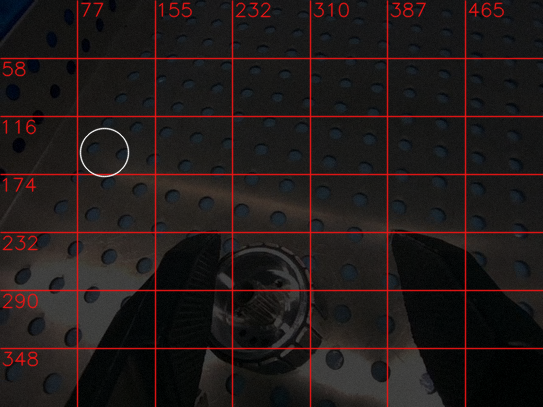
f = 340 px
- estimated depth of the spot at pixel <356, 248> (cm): 14.4
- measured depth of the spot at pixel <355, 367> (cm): 12.4
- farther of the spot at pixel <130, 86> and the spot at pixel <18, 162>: spot at pixel <130, 86>
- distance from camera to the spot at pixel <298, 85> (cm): 18.6
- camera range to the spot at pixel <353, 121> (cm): 17.3
